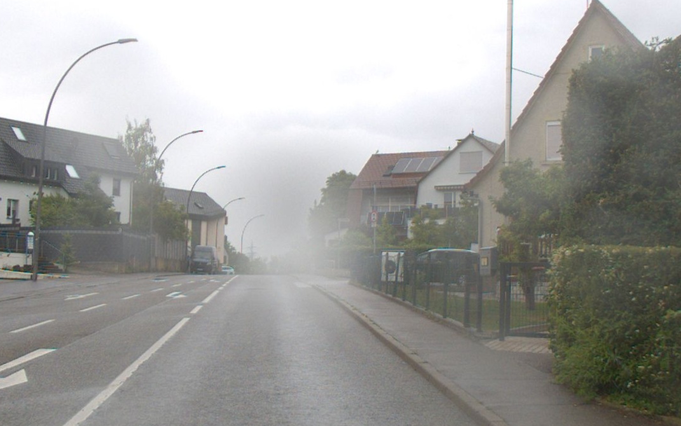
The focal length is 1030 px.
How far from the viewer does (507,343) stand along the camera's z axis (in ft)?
46.7

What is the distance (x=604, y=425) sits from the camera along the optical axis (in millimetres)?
8066

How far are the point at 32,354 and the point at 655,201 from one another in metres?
8.23

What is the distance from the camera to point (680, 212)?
11555mm

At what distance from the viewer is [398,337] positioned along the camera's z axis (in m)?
15.0

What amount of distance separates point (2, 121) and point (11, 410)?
74305 mm

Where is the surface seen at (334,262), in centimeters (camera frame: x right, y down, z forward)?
(-41, 316, 6828)

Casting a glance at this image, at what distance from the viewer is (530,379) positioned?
10.4m

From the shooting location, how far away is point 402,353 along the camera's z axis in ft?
45.3

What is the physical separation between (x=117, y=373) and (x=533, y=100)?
2770 centimetres

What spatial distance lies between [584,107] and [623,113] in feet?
1.53

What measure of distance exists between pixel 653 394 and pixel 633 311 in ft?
2.38

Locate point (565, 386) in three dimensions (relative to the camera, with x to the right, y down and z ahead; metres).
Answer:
(2.17, 1.60, 9.98)

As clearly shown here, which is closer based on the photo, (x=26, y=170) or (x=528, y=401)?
(x=528, y=401)

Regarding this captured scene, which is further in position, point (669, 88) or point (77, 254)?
point (77, 254)

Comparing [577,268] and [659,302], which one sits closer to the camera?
[659,302]

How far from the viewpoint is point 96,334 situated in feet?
55.3

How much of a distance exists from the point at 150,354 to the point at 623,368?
6.89 m

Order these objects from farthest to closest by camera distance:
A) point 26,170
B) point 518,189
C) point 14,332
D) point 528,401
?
point 26,170 > point 518,189 > point 14,332 > point 528,401

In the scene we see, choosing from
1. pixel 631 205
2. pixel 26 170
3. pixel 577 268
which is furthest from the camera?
pixel 26 170

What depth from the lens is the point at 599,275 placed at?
9.35 m

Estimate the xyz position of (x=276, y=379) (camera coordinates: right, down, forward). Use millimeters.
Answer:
(-696, 1718, 11097)

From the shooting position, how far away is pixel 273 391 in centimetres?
1026
